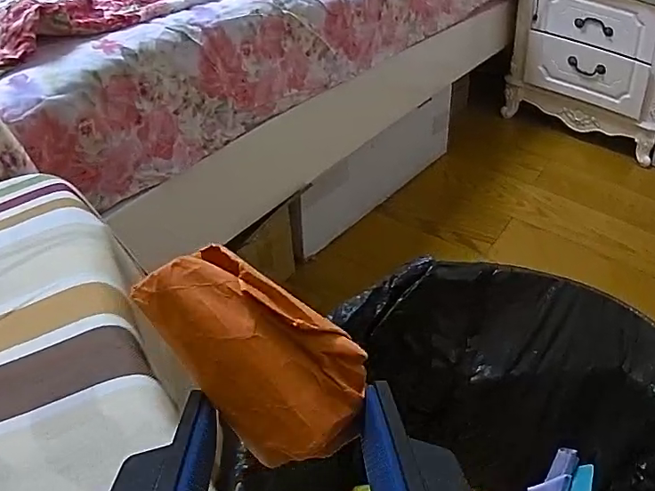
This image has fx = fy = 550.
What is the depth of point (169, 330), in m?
0.109
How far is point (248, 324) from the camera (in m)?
0.107
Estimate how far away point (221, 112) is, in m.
0.744
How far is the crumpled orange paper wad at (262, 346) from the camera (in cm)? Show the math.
Physical span ≈ 2.8 cm
Endpoints: (204, 391), (312, 309)
Apparent span = √((312 − 204)² + (391 − 309)²) = 136 px
Distance from the camera = focal length × physical span / apparent span = 550 × 2.8 / 136 = 11.3 cm
